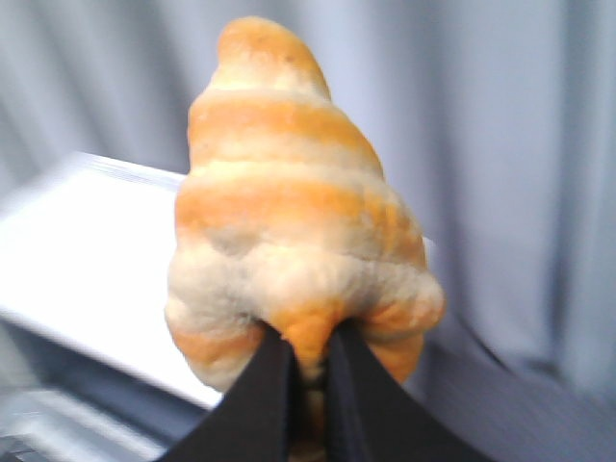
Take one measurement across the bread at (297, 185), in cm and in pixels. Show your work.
True size ≈ 8.7 cm
Endpoints: (288, 31), (309, 385)
Size in pixels = √((309 - 288)² + (385 - 31)²) = 355 px
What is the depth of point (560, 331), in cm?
49.7
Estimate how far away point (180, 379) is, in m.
0.280
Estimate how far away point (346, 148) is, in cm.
11.3
